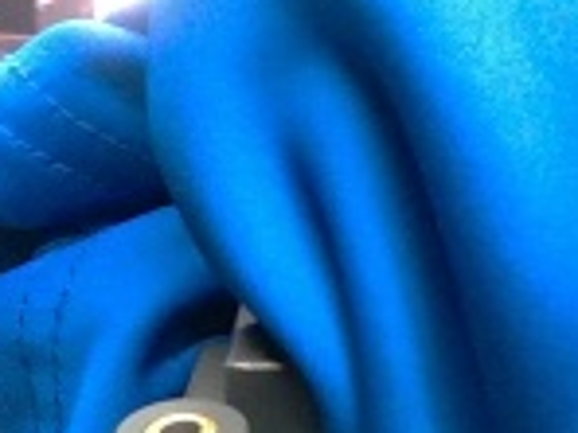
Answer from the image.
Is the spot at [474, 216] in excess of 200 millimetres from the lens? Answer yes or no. No.
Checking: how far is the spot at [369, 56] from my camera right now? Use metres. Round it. It's roughly 0.07 metres from the lens.
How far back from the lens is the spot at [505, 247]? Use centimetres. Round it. I'd say 7 centimetres.
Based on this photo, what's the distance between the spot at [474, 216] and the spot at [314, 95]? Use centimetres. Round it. Straight line: 2 centimetres.
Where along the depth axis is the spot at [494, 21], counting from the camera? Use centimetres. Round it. 7 centimetres from the camera.
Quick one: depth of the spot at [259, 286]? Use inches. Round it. I'd say 3 inches.
